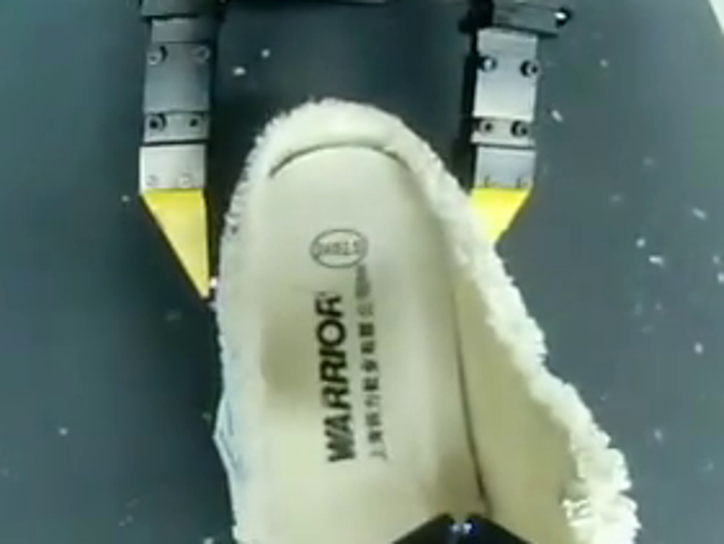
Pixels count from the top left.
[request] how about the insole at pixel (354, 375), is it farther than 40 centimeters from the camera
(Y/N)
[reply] N
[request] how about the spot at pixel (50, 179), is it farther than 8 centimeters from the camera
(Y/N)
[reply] Y
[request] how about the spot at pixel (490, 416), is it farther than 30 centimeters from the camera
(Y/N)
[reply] N
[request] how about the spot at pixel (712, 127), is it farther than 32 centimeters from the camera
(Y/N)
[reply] N
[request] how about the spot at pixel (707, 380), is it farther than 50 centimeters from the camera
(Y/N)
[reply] N
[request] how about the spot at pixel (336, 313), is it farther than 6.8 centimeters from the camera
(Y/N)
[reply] Y
